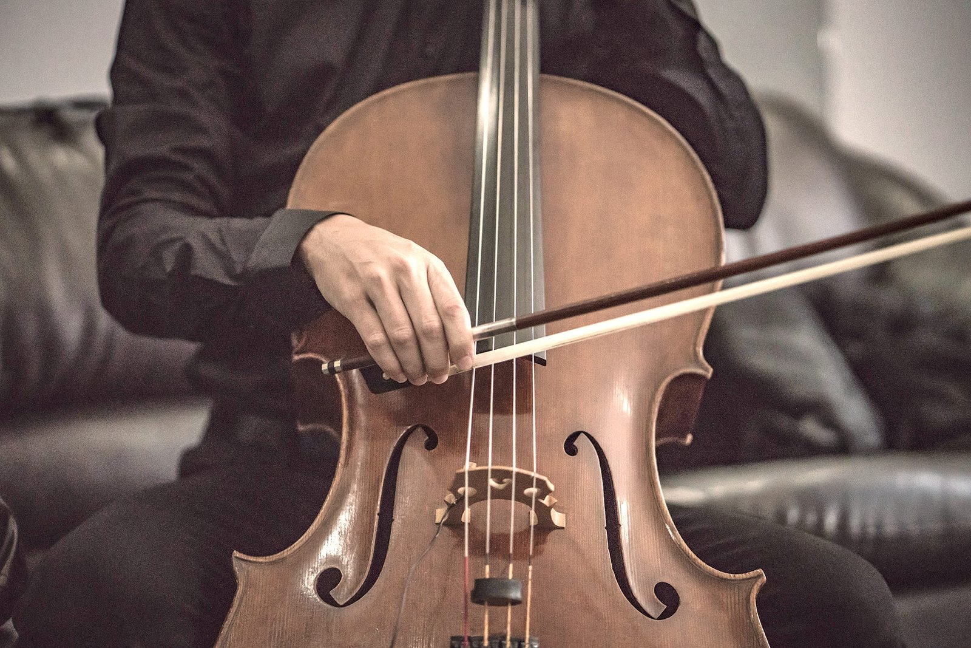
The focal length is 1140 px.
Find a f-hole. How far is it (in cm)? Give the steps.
Location: (614, 535)
Endpoints: (575, 432), (658, 619)
Size in the image = √((658 − 575)² + (619 − 432)²) = 205 px
True size ≈ 14.0 cm
Distance from the camera = focal length × true size / size in the image = 1140 × 14.0 / 205 = 77.9 cm
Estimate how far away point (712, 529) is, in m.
0.983
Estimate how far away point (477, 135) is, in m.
1.029
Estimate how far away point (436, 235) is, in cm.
95.7
